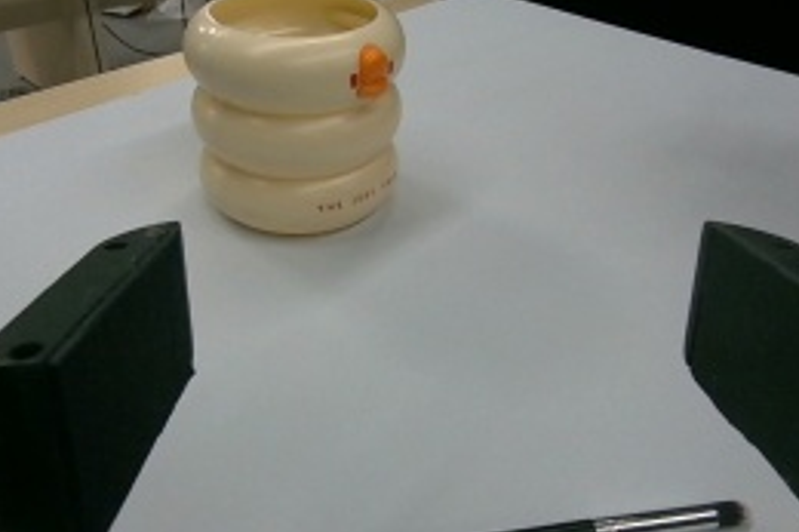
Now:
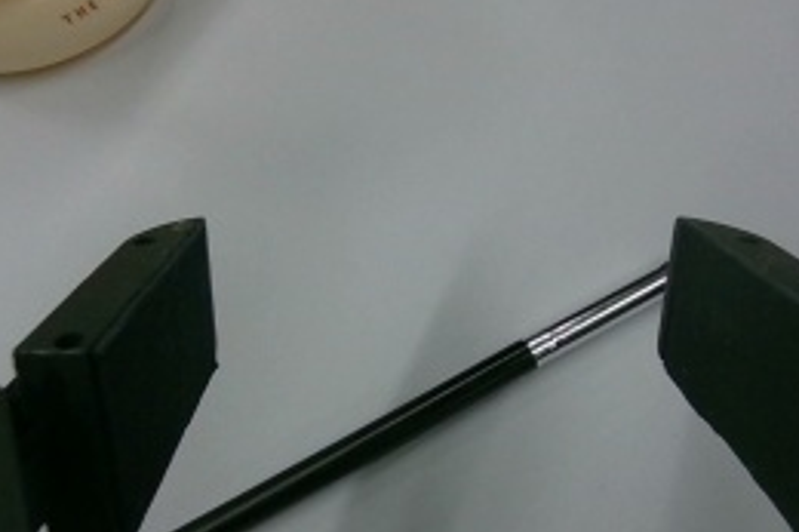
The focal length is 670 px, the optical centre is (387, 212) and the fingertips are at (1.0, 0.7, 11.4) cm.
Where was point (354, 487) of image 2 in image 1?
out of view
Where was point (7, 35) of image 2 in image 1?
[276, 205]
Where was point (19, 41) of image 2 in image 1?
[279, 212]
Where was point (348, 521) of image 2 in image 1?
out of view
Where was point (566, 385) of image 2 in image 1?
out of view
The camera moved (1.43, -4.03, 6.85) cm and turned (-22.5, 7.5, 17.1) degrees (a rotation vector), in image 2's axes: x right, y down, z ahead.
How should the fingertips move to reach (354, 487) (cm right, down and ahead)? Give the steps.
Same point in image 1: out of view, so can't triangulate
Depth by eye ≈ 14.9 cm
Right of the camera = (x - centre x) × depth / focal length = (354 - 387) × 14.9 / 670 = -0.7 cm
Down from the camera = (y - centre y) × depth / focal length = (487 - 212) × 14.9 / 670 = 6.1 cm
From the fingertips = (right, down, depth) - fingertips = (-0.7, 6.1, 14.9) - (1.0, 0.7, 11.4) = (-1.7, 5.4, 3.5) cm
Between the fingers? no
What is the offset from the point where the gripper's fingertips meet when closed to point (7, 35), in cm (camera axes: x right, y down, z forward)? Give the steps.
Same point in image 1: (276, 205)
Lens distortion: small
Corrected for the turn = (276, 205) rotated by (22.5, -7.5, -17.1) degrees = (132, -22)
Shift in x = 132 - 7 = 125 px
Pixels from centre = 132 - 387 = -255 px
Depth = (focal length × move right - pixels from centre × move ahead) / shift = (670 × 1.43 - (-255) × 6.85) / 125 = (958.1 - (-1746.75)) / 125 = 2704.85 / 125 = 21.6 cm
Right of the camera = (x - centre x) × depth / focal length = (7 - 387) × 21.6 / 670 = -12.3 cm
Down from the camera = (y - centre y) × depth / focal length = (35 - 212) × 21.6 / 670 = -5.7 cm
From the fingertips = (right, down, depth) - fingertips = (-12.3, -5.7, 21.6) - (1.0, 0.7, 11.4) = (-13.3, -6.4, 10.2) cm
Between the fingers? no
